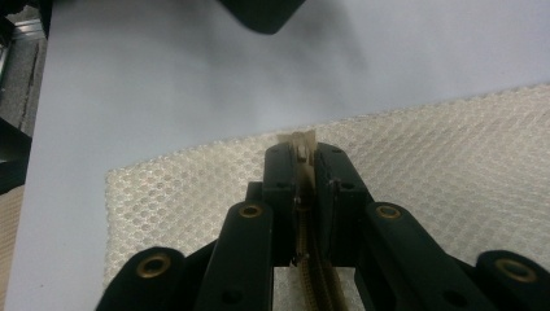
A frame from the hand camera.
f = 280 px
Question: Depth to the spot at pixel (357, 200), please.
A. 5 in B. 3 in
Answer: B

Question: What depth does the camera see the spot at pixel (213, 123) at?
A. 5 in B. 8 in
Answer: A

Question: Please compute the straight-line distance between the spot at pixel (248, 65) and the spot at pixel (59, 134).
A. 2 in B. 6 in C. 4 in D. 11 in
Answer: C

